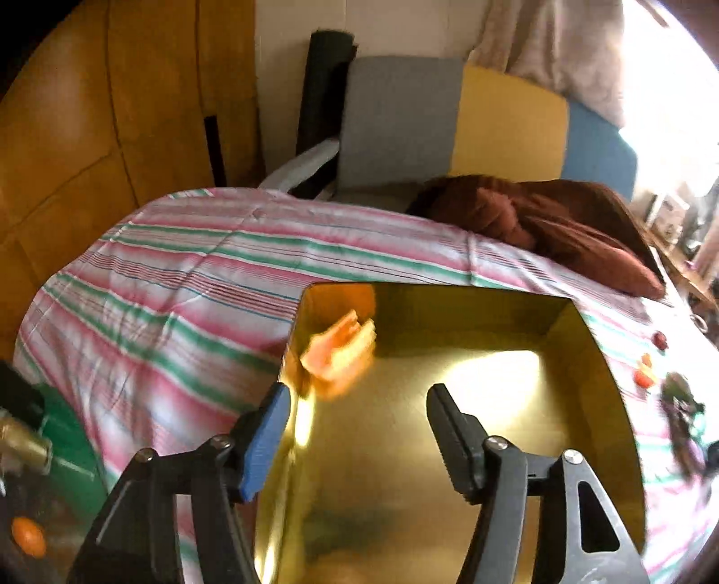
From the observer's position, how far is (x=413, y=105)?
2.218 ft

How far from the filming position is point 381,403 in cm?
21.2

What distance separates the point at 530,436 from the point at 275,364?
236 millimetres

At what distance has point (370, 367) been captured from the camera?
0.234 m

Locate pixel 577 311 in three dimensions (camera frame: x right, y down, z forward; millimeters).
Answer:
(223, -2, 214)

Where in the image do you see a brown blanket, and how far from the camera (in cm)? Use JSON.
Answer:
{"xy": [562, 229], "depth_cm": 34.7}

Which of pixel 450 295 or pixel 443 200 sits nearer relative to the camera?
pixel 450 295

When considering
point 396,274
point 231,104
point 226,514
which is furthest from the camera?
point 231,104

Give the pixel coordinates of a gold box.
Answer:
(593, 360)

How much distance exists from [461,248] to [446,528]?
33.4 centimetres

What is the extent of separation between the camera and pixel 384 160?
0.807 meters

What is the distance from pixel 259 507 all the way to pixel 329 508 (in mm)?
57

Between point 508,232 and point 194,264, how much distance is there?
0.469 meters

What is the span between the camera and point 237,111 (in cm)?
84.9

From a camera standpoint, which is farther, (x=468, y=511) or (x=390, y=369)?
(x=390, y=369)

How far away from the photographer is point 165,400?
19.2cm

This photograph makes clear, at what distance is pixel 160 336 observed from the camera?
0.239m

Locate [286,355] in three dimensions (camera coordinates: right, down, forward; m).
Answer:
(-0.048, 0.028, 0.182)

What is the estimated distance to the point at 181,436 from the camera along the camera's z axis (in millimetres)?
181
